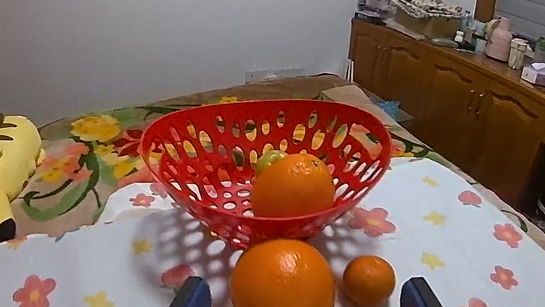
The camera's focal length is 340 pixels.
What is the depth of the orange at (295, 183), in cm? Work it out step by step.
True size ≈ 7.8 cm
Opposite edges: (251, 183), (334, 183)
Size in the image = 334 - 251 = 83 px
Depth = focal length × true size / size in the image = 340 × 7.8 / 83 = 32.0 cm
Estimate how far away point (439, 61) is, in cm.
157.8
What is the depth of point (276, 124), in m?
0.430
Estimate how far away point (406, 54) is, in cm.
178.6
